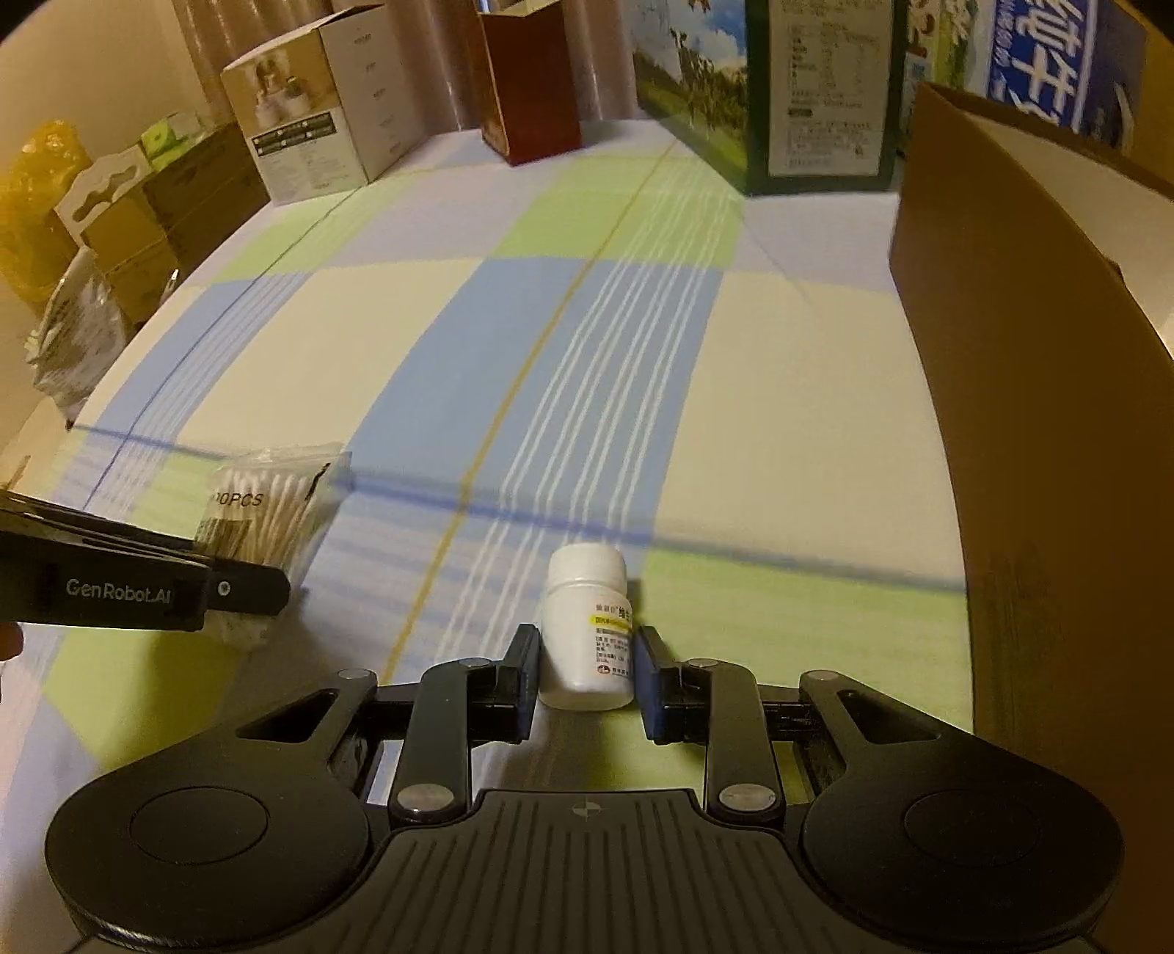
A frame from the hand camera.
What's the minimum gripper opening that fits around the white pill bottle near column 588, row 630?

about 2.4 centimetres

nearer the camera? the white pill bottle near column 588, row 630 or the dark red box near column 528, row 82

the white pill bottle

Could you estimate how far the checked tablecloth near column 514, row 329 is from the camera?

about 26.8 centimetres

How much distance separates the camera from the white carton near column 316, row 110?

about 36.3 centimetres

